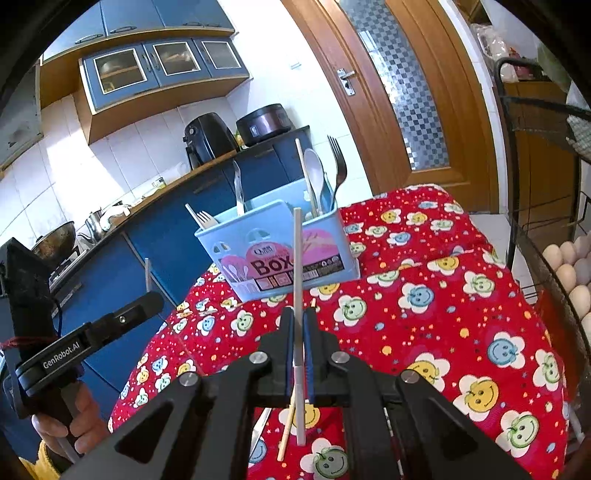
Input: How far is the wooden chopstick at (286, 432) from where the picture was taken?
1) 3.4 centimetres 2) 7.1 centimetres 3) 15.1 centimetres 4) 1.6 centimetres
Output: 3
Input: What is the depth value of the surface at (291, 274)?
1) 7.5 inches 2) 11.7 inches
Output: 2
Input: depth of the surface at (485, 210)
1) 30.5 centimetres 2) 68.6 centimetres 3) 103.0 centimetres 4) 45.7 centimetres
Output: 3
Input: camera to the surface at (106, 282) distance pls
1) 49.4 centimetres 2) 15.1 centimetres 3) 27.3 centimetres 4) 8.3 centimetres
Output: 1
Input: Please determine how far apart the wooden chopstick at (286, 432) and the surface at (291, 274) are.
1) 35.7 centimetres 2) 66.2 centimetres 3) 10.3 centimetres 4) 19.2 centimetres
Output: 4
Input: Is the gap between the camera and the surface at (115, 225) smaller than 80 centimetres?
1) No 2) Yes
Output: 2
